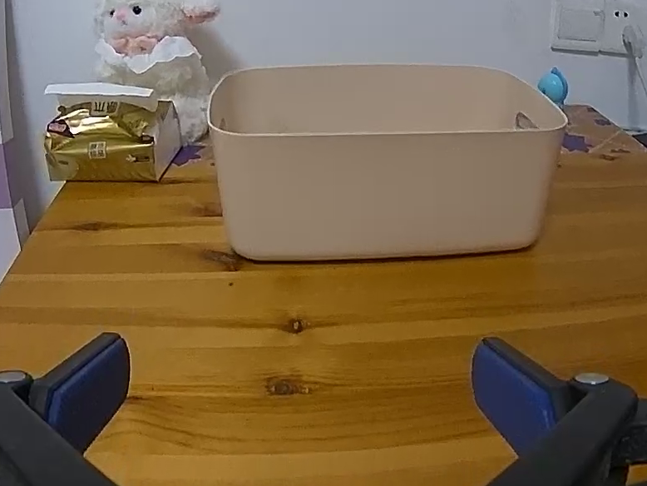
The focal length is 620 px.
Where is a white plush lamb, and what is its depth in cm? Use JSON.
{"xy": [146, 11], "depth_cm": 71.8}
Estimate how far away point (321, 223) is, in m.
0.49
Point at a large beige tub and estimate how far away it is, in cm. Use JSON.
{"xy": [336, 161], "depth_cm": 46.1}
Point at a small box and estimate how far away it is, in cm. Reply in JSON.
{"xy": [110, 131], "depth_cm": 66.8}
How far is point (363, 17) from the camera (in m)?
0.85
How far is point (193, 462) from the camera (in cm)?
32.9
